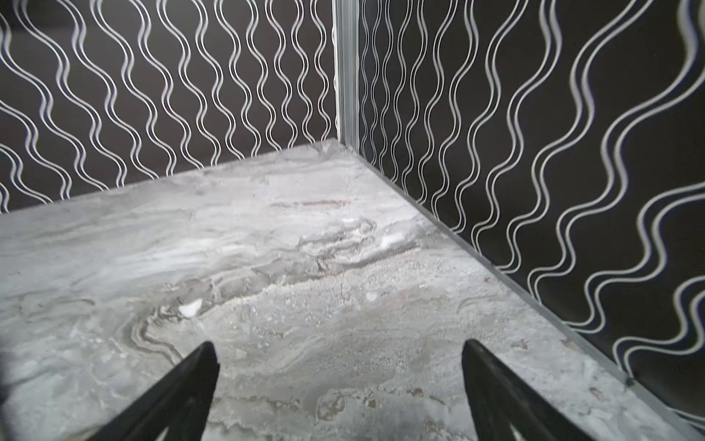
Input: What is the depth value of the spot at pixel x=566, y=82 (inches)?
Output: It's about 8.2 inches away.
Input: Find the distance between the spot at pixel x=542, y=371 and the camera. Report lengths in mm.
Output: Estimated at 196 millimeters.
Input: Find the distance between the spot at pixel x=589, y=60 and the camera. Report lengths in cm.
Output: 19.2 centimeters or so.
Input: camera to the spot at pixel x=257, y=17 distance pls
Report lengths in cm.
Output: Approximately 43.6 centimeters.
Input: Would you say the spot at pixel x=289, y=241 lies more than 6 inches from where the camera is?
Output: Yes
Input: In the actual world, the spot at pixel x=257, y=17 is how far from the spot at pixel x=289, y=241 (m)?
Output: That's roughly 0.385 meters.
